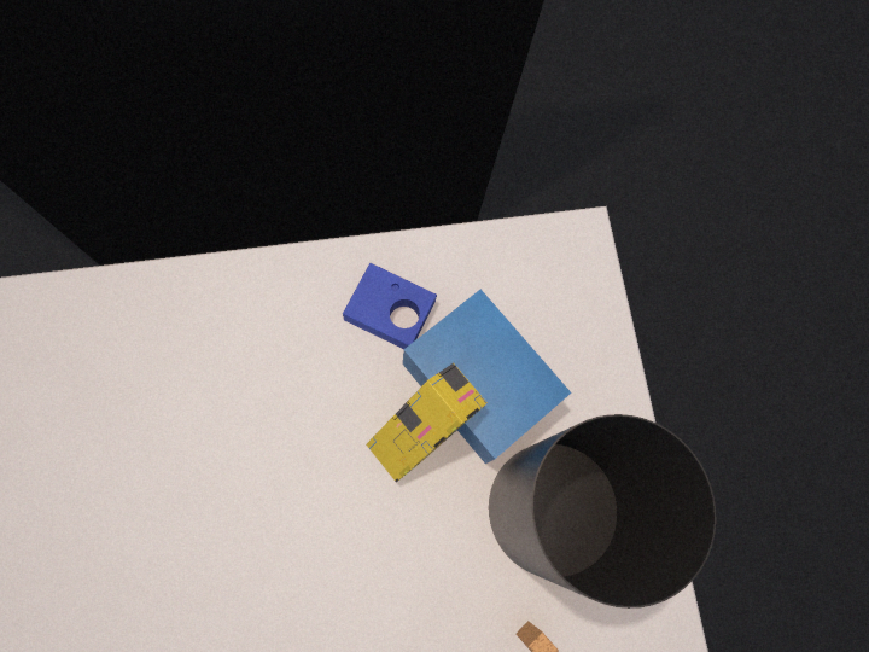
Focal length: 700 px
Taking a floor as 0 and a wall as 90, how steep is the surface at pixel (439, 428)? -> 54 deg
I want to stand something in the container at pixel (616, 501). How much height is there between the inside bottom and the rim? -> 8.1 inches
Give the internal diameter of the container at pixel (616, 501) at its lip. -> 4.8 inches
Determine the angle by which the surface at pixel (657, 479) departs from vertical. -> 0 deg
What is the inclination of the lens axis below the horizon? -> 75 deg
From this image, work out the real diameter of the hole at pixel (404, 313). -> 1.1 inches
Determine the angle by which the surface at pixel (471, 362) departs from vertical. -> 90 deg
